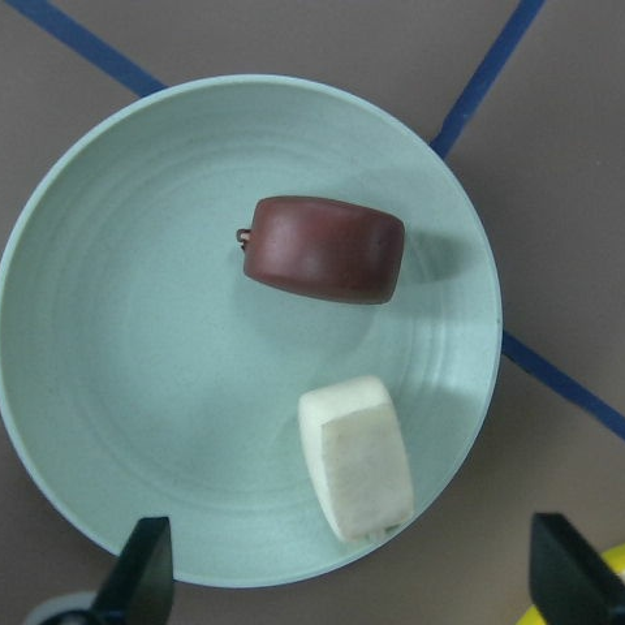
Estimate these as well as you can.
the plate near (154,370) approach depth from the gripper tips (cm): 8.8
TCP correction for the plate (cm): left 7.2 / up 2.6
